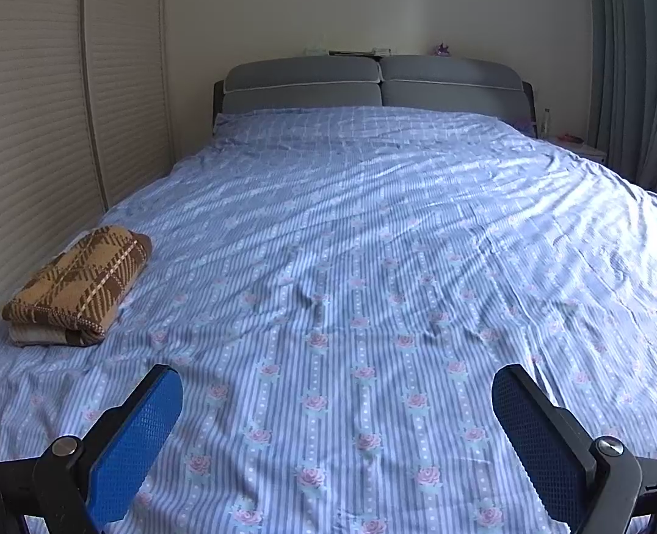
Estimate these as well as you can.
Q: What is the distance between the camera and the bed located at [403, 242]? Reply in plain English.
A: The estimated depth of the bed located at [403, 242] from the camera is 65.7 centimeters.
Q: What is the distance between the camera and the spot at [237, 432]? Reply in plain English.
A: The estimated depth of the spot at [237, 432] from the camera is 34.0 centimeters.
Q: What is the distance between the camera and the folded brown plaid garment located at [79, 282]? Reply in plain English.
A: The estimated depth of the folded brown plaid garment located at [79, 282] from the camera is 47.1 centimeters.
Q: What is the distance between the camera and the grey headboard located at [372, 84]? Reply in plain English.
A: The estimated depth of the grey headboard located at [372, 84] from the camera is 195.6 centimeters.
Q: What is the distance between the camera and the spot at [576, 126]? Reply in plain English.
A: The estimated depth of the spot at [576, 126] from the camera is 214.4 centimeters.
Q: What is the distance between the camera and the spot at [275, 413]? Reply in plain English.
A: The estimated depth of the spot at [275, 413] from the camera is 36.2 centimeters.
